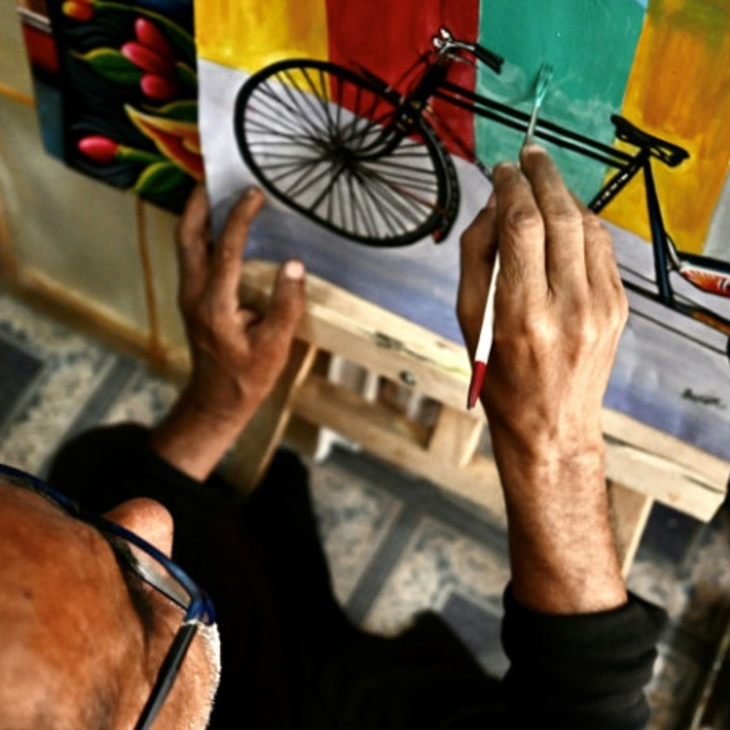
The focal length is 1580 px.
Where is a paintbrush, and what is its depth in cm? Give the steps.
Pixel: (496, 265)
Edges: (467, 407), (547, 62)
Apparent size = √((547 − 467)² + (407 − 62)²) = 354 px
Actual size ≈ 17.6 cm
Depth = focal length × actual size / apparent size = 1580 × 17.6 / 354 = 78.6 cm
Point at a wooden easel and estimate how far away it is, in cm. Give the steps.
Pixel: (450, 418)
Edges: (246, 300), (716, 504)
Apparent size = √((716 − 246)² + (504 − 300)²) = 512 px
Actual size ≈ 32.6 cm
Depth = focal length × actual size / apparent size = 1580 × 32.6 / 512 = 100.6 cm
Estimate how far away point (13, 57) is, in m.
1.025
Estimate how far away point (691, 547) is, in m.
1.362
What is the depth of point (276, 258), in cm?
101.1
